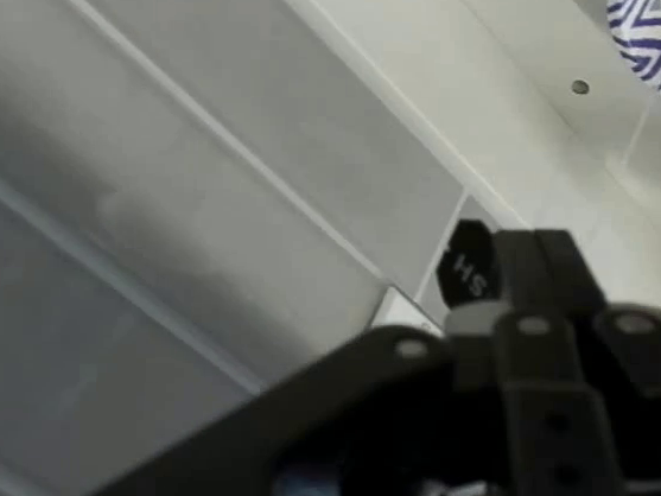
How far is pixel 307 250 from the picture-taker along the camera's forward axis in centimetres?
50.4

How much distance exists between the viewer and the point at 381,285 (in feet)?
1.745

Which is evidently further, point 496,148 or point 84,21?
point 496,148

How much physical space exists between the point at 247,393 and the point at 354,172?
15.0 cm

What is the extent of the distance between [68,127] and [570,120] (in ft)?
1.233

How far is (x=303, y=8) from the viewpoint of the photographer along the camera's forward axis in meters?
0.523

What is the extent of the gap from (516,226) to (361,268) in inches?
5.49

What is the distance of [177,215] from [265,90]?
0.312 ft

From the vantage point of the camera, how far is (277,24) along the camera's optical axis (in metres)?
0.513

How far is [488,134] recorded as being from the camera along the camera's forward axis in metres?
0.598

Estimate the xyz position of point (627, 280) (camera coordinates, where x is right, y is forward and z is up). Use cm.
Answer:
(23.1, 66.8, -2.5)

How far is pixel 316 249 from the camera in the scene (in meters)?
0.508

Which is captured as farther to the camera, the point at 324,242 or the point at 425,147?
the point at 425,147

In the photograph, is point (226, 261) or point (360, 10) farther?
point (360, 10)

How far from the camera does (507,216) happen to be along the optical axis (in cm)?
60.0

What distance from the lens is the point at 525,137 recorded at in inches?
24.36

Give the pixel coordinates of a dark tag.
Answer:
[468,264]

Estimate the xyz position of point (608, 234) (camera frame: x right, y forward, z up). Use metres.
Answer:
(0.214, 0.661, 0.011)
